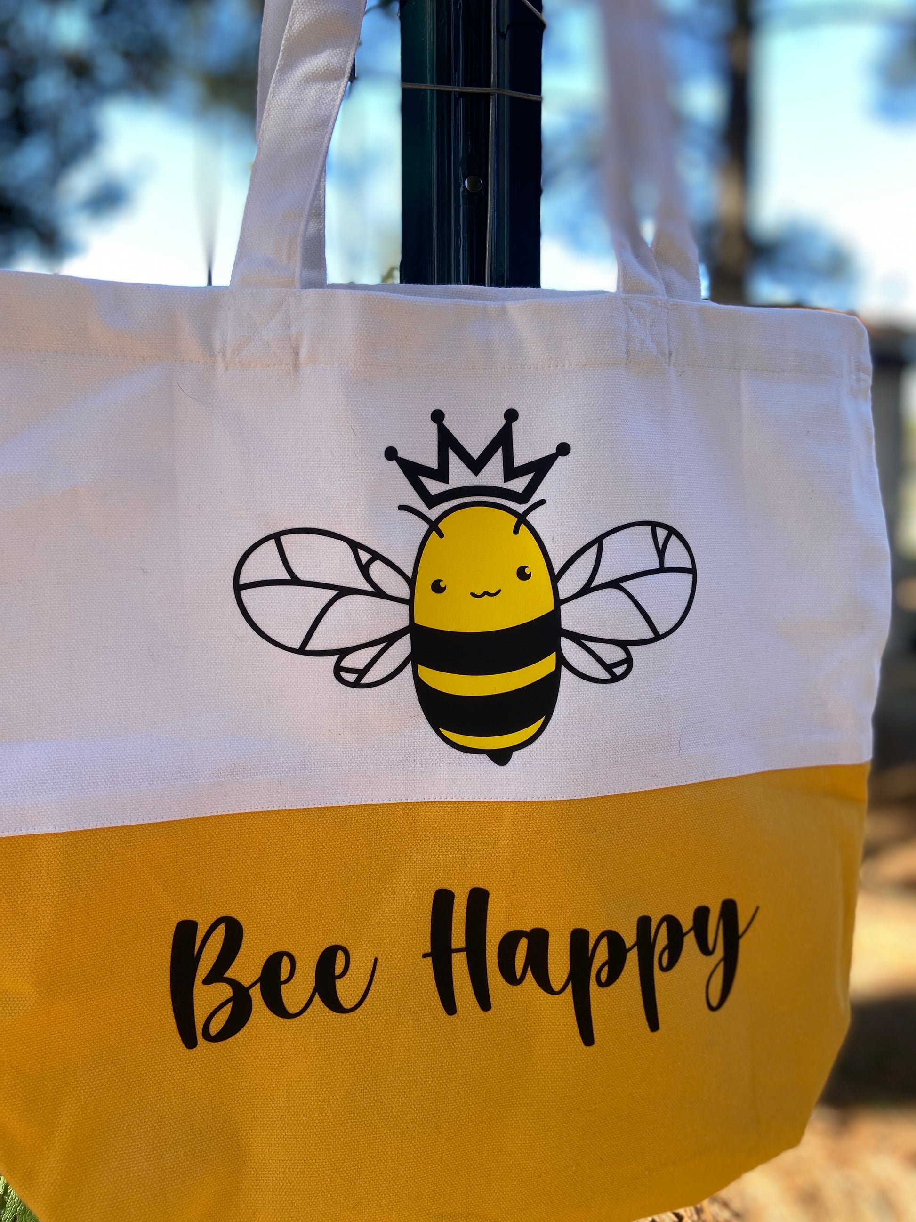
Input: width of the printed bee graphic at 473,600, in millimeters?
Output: It measures about 180 mm.
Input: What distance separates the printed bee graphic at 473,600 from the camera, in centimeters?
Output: It's about 60 cm away.
